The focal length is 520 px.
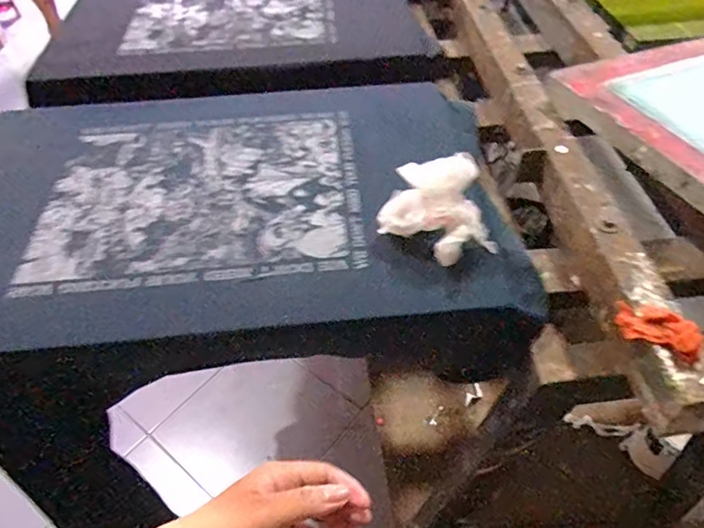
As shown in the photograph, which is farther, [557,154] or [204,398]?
[204,398]

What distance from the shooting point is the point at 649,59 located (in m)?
0.62

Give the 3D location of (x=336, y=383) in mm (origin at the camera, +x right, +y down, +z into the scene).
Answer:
(-42, 330, 1436)

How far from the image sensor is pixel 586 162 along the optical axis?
531mm

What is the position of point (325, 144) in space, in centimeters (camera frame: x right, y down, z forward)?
(-3.2, -14.7, 63.7)

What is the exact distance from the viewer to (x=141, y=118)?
69.9cm

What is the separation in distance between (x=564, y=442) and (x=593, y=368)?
679 mm

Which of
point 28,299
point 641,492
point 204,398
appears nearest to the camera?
point 28,299

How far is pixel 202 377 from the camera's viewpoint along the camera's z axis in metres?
1.38

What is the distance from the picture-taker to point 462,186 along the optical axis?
1.544 ft

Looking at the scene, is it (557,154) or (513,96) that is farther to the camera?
(513,96)

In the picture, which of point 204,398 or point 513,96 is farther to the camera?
point 204,398

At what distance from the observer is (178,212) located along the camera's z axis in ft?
1.84

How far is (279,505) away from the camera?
29.9cm

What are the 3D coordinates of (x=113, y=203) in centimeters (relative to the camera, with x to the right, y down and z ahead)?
(-25.9, -6.6, 57.4)

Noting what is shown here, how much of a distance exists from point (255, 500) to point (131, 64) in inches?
30.27

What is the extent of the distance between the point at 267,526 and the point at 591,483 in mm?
958

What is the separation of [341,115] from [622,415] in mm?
821

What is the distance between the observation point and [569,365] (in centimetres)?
47.8

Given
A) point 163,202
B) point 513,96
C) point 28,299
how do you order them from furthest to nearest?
point 513,96
point 163,202
point 28,299

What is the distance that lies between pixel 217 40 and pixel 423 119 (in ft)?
1.29

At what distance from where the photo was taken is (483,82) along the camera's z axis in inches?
29.78

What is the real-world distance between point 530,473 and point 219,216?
2.852 ft
